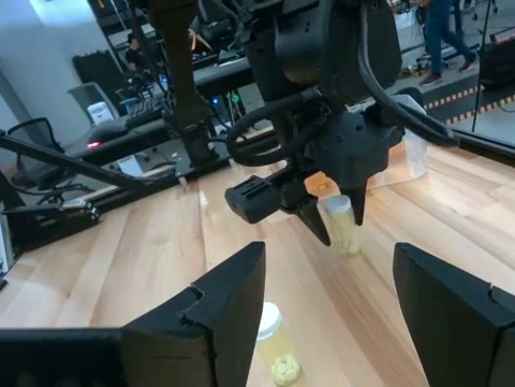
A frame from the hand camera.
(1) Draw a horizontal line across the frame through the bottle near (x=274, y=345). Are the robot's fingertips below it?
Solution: no
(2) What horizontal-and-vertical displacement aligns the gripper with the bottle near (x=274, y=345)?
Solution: left by 2.9 cm / down by 12.5 cm
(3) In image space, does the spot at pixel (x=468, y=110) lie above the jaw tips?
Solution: yes
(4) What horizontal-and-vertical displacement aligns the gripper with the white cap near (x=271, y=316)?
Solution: left by 3.1 cm / down by 10.4 cm
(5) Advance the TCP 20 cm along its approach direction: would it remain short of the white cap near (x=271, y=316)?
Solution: no
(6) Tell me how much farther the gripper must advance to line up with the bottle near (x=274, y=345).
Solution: roughly 9.1 cm
